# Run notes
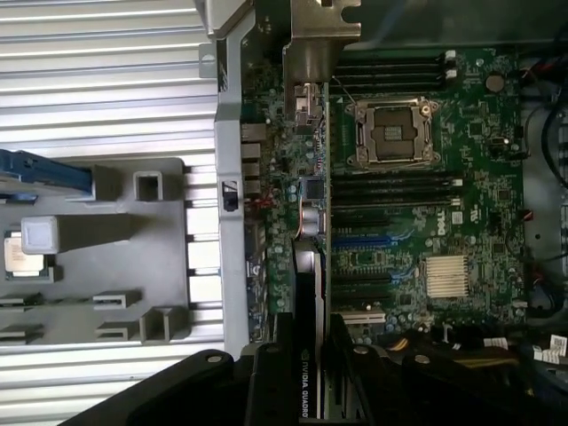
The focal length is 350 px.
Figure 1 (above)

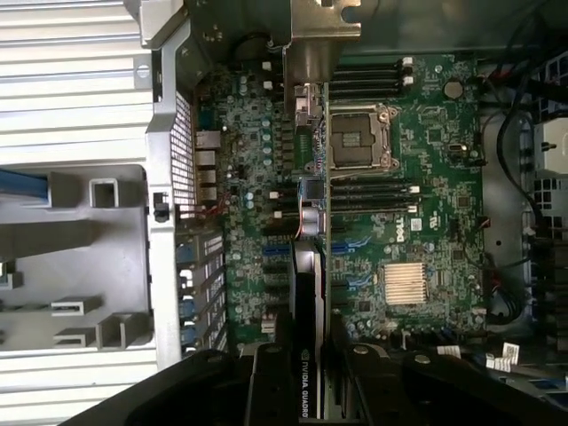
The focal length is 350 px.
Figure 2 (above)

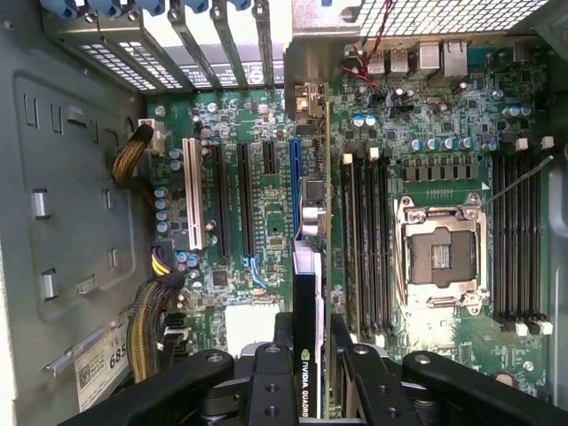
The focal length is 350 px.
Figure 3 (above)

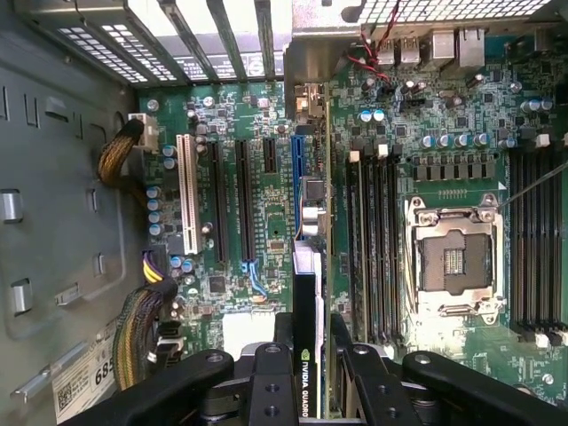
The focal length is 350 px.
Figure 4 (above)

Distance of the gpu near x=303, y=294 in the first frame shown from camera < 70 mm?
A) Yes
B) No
B
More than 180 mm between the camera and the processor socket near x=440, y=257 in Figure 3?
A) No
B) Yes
B
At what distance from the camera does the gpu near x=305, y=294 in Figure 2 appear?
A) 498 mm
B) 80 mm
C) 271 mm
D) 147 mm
D
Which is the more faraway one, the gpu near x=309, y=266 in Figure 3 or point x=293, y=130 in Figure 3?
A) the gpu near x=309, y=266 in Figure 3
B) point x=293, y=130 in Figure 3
B
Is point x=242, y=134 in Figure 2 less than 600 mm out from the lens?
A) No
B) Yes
B
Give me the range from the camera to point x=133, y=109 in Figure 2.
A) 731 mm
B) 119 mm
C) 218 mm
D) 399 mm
D
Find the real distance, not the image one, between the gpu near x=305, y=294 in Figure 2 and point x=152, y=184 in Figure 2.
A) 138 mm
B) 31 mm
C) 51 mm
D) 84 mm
A
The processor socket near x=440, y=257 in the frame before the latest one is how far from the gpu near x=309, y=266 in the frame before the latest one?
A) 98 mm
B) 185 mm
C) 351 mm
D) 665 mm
B
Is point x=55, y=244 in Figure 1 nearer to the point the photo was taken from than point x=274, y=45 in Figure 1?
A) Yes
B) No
A
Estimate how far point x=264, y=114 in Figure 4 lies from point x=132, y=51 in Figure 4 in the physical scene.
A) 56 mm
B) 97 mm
B
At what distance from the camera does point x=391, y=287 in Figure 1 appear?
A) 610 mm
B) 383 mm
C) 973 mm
B
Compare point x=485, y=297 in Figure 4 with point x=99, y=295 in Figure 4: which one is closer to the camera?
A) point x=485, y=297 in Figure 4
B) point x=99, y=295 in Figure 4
B
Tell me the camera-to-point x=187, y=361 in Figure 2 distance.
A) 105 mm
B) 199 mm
A
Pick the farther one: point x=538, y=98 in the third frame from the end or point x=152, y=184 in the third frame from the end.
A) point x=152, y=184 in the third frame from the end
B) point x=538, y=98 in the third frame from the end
B
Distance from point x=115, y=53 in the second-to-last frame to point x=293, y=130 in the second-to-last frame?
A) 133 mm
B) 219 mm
A
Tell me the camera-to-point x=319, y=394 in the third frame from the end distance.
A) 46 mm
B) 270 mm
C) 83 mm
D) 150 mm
D
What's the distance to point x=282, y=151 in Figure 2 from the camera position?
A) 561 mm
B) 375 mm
B
